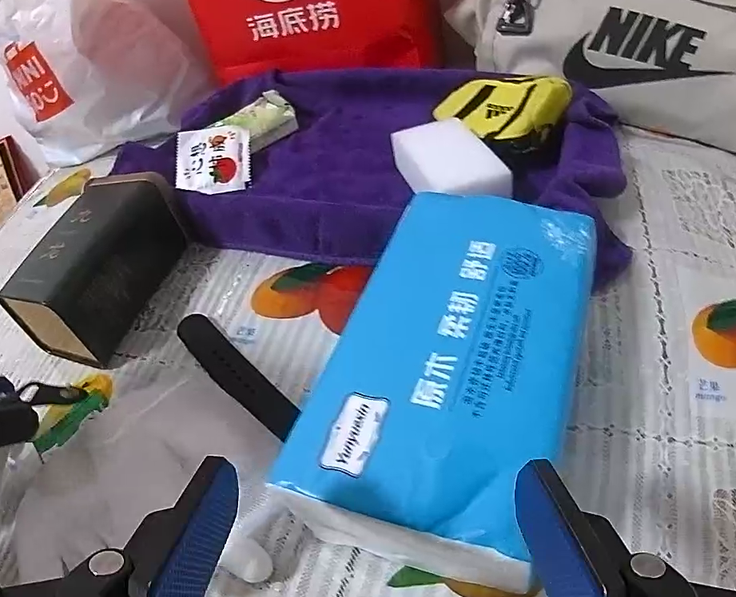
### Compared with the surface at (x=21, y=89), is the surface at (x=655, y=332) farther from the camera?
no

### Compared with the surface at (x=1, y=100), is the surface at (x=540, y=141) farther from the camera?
no

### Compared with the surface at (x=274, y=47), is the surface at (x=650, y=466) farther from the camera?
no

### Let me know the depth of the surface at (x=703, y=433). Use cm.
17.6

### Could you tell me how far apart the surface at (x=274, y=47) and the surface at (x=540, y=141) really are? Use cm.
28.4

